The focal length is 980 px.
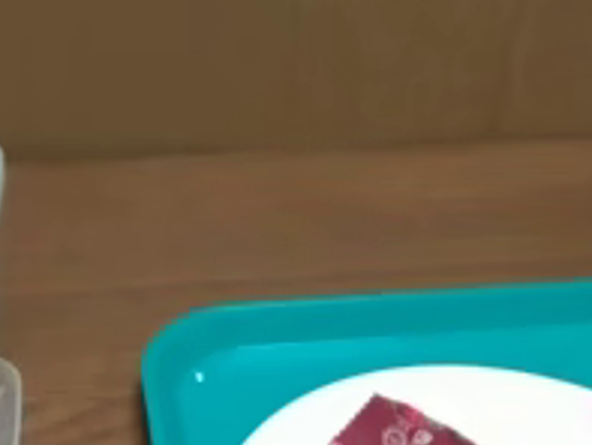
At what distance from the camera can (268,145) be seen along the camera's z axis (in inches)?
25.00

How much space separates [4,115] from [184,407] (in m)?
0.281

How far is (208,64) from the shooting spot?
60.1 cm

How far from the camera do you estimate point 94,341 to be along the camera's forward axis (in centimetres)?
42.5

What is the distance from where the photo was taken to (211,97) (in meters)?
0.612

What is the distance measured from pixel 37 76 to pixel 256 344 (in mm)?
253

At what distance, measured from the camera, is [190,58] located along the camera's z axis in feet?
1.962

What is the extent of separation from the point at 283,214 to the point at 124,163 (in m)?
0.116

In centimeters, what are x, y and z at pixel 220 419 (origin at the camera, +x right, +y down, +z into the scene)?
(-3.0, 7.7, 37.9)

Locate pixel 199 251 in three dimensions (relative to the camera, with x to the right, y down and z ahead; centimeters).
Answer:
(-5.1, 1.5, 50.8)

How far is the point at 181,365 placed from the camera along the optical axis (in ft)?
1.317

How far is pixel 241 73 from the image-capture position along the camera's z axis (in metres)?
0.609

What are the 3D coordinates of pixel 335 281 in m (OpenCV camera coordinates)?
(0.018, 0.030, 0.491)

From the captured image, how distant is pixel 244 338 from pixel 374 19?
0.268m

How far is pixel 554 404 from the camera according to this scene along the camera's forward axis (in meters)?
0.369

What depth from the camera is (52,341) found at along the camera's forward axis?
42.3 centimetres
